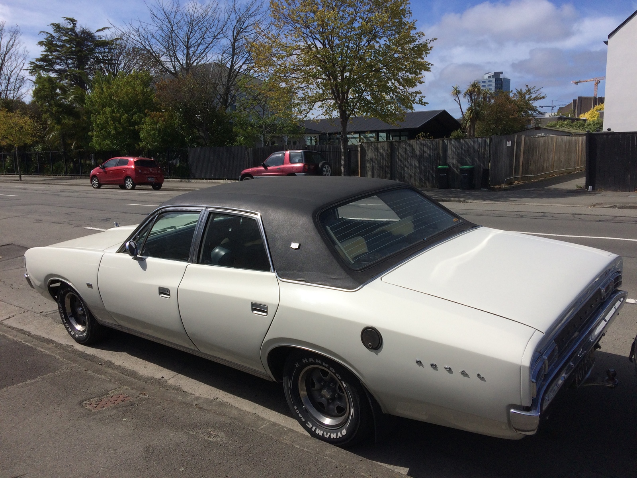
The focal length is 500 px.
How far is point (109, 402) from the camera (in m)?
3.791
